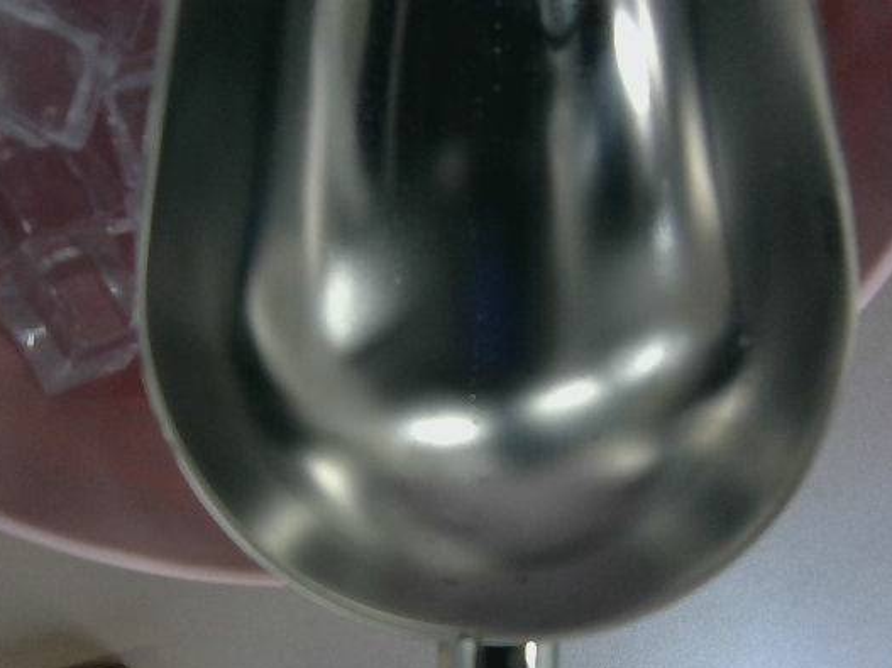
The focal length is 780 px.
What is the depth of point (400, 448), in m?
0.125
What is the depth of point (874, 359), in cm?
24.8
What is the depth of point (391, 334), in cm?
12.5
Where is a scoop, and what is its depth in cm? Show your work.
Position in the image: (498, 269)
Edge pixels: (154, 405), (830, 405)
Size in the image = 830 - 154 = 676 px
Real size: about 11.6 cm
Depth = focal length * real size / size in the image = 780 * 11.6 / 676 = 13.4 cm
